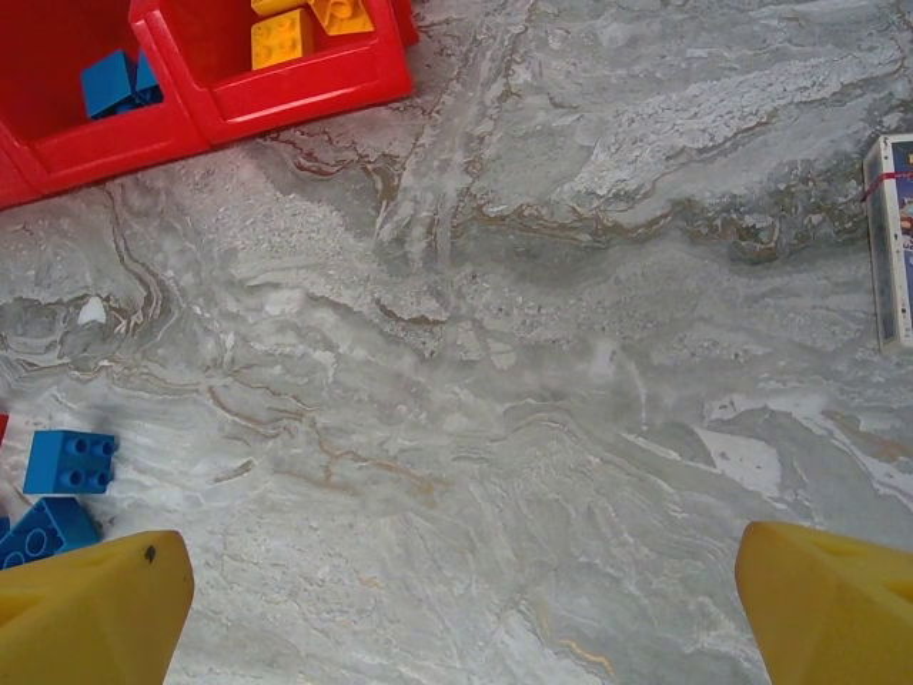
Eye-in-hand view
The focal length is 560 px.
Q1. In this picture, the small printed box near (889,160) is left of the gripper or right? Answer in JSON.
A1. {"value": "right"}

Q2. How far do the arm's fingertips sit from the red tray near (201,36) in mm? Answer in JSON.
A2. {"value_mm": 322}

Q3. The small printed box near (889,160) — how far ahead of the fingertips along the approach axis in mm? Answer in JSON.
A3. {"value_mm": 161}

